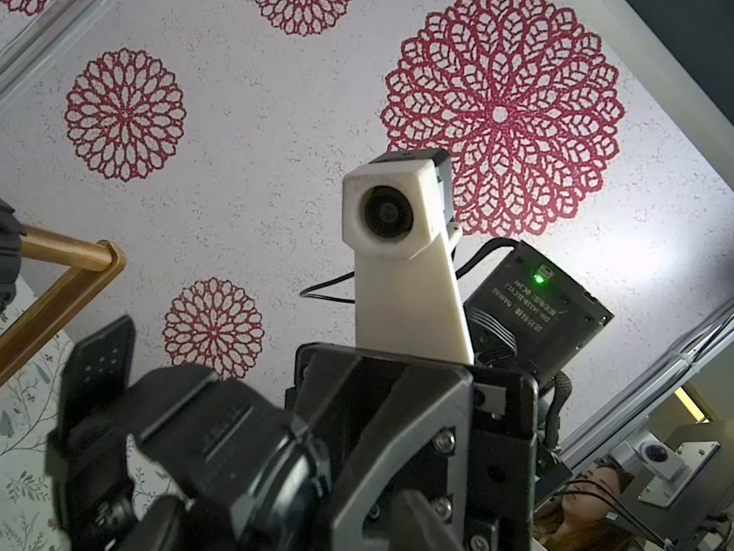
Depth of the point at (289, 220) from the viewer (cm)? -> 74.1 cm.
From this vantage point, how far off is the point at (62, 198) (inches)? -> 27.4 in.
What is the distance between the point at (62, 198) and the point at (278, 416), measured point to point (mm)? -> 792 mm.
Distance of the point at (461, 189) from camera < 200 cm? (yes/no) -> Yes.
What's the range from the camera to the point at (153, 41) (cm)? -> 70.1 cm.
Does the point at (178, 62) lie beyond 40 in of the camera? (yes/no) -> No.
